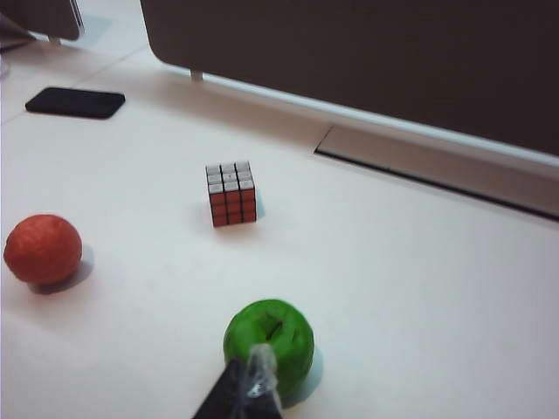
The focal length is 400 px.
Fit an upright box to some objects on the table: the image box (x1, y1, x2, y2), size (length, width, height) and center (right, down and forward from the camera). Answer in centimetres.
1. red ball: [3, 215, 82, 285], [6.0, 5.5, 7.6], [-25.1, 5.3, 43.8] cm
2. rubik's cube: [206, 161, 257, 227], [5.7, 5.5, 6.0], [-6.4, -1.7, 52.6] cm

